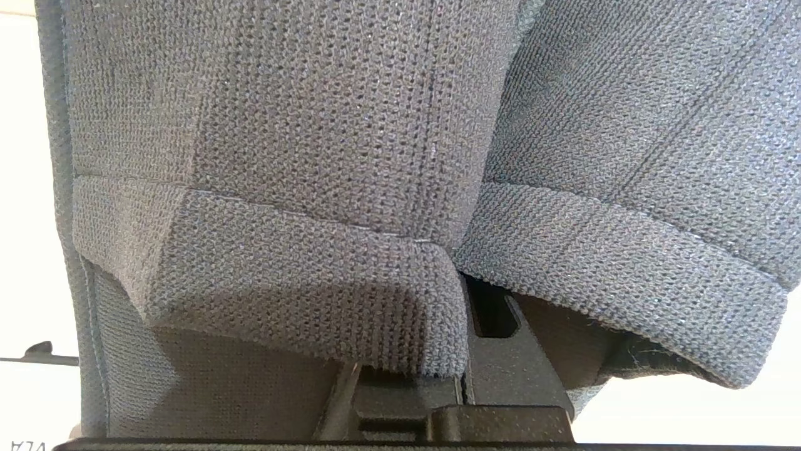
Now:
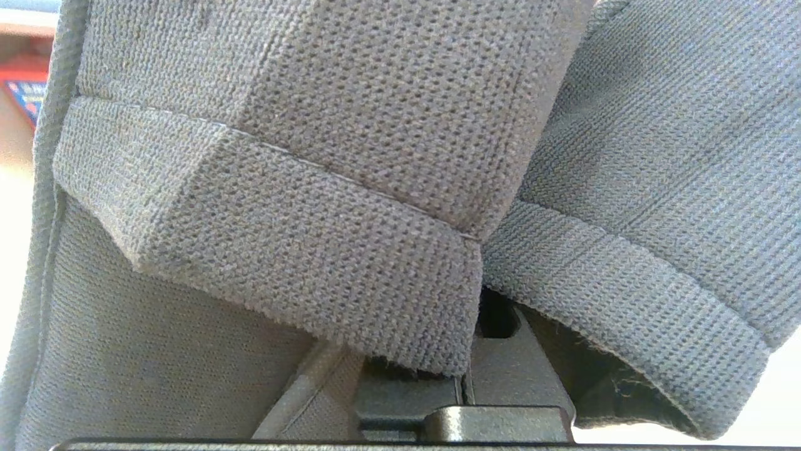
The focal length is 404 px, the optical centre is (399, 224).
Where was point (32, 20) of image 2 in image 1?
out of view
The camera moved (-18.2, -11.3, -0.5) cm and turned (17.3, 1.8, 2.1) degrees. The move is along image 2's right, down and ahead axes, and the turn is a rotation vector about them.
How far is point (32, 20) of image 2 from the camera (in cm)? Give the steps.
In image 1: out of view, so can't triangulate
Estimated depth ≈ 54.1 cm
